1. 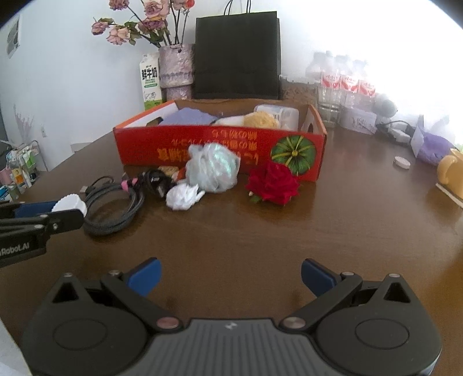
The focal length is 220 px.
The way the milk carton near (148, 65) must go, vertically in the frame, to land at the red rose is down.
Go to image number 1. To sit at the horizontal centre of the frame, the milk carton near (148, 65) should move right.
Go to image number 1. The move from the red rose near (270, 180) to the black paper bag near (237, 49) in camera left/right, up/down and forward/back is 2.8cm left, 42.5cm up and 25.6cm forward.
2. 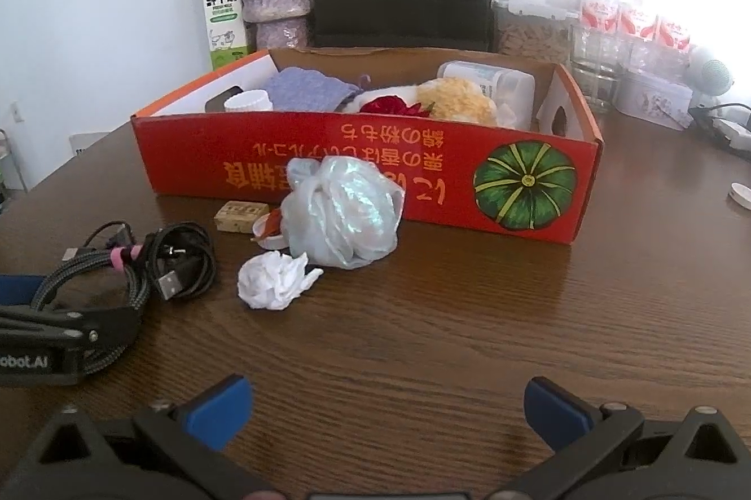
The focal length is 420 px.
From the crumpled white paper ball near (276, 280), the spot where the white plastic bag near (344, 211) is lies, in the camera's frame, 3.3cm right, 3.3cm up and 0.0cm forward.
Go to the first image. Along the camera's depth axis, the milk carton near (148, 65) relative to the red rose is farther.
